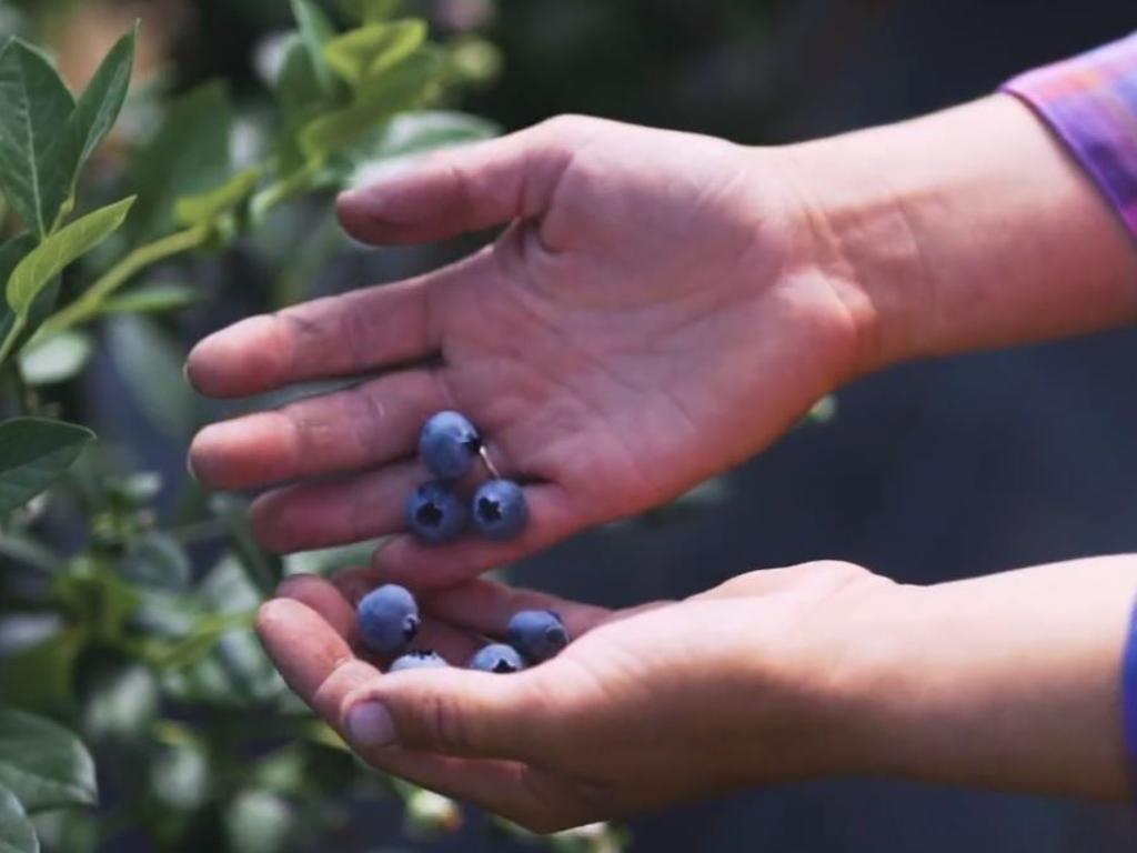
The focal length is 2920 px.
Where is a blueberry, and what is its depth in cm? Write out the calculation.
Location: (388, 619)
Edges: (384, 654), (391, 583)
Size in pixels = √((391 - 384)² + (654 - 583)²) = 71 px
Physical size ≈ 1.7 cm
Distance from the camera = focal length · physical size / size in pixels = 2920 · 1.7 / 71 = 69.9 cm
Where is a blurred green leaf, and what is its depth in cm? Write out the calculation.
Location: (91, 120)
Edges: (50, 208), (134, 29)
Size in pixels = √((134 - 50)² + (208 - 29)²) = 198 px
Physical size ≈ 4.3 cm
Distance from the camera = focal length · physical size / size in pixels = 2920 · 4.3 / 198 = 63.4 cm
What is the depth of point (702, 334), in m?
0.770
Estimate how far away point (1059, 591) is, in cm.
65.5
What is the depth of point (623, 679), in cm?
64.3
